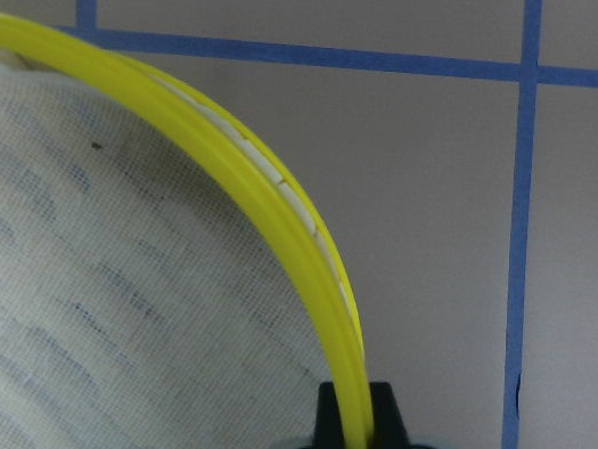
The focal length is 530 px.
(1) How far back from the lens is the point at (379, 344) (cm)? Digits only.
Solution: 28.8
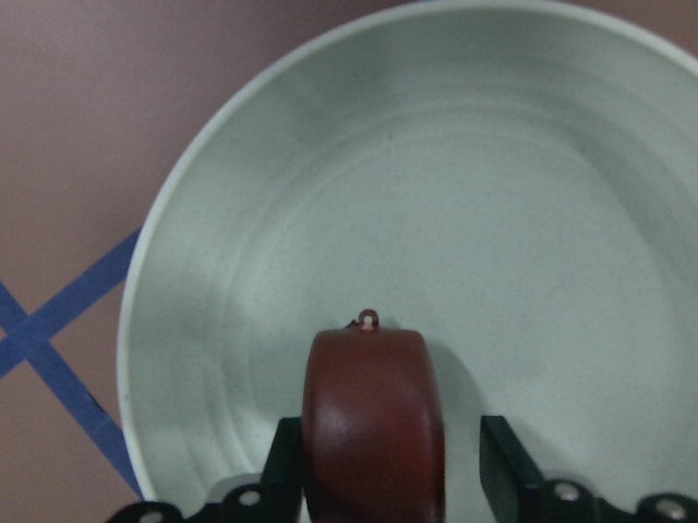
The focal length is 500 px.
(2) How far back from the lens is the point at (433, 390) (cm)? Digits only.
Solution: 12.9
